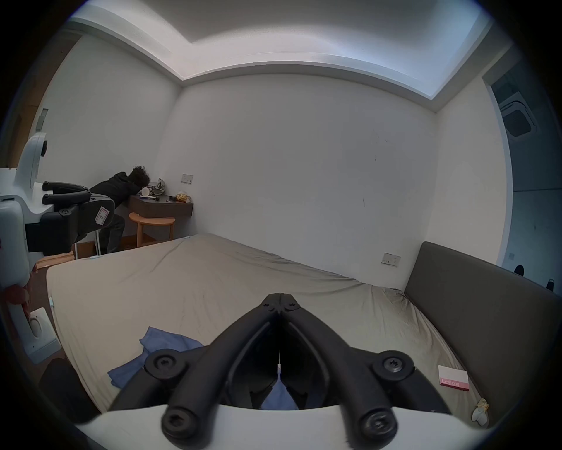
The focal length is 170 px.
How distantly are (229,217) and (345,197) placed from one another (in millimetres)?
1057

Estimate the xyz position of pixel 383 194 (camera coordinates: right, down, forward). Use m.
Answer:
(0.853, -0.261, 1.210)

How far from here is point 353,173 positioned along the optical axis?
4.115 feet

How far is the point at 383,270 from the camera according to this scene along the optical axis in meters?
1.250

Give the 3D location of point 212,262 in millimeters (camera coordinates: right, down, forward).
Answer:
(-445, 240, 1004)

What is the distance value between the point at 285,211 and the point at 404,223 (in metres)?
1.057

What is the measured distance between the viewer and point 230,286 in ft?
2.650

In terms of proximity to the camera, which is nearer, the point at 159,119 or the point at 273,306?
the point at 273,306

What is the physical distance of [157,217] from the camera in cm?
121.2

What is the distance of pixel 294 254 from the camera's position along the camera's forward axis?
4.657ft

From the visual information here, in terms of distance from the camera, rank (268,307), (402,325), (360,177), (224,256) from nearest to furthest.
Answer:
(268,307) < (402,325) < (224,256) < (360,177)

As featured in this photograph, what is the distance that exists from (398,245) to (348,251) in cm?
46.5

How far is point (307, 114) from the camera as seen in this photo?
128.2 centimetres

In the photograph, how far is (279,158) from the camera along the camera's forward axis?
54.18 inches

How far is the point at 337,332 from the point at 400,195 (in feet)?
3.936

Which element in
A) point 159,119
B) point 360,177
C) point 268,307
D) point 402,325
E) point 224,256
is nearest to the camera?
point 268,307

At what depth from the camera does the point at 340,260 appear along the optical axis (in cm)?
133.4

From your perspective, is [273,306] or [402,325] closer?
[273,306]

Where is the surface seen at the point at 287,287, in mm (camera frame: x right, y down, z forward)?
(38, 371, 953)

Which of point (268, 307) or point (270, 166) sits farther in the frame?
point (270, 166)

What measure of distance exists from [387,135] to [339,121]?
453 millimetres

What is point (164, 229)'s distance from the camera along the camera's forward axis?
65.71 inches

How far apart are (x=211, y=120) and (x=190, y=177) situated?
2.250ft
